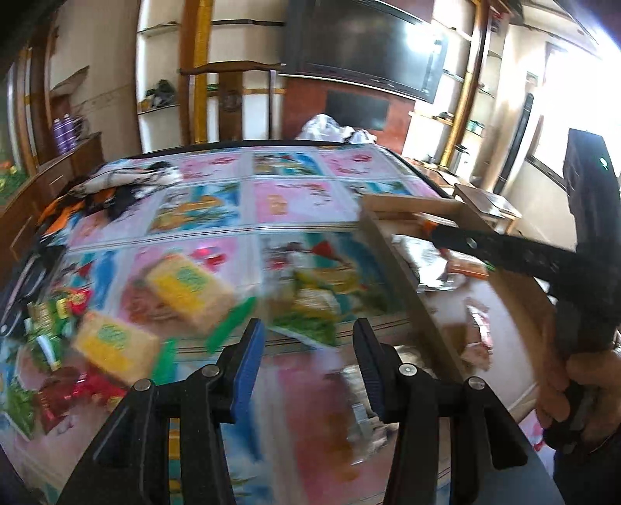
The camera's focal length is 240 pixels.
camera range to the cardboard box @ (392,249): 22.7 centimetres
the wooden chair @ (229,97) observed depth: 80.7 centimetres
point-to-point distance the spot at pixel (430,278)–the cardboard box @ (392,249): 4.8 centimetres
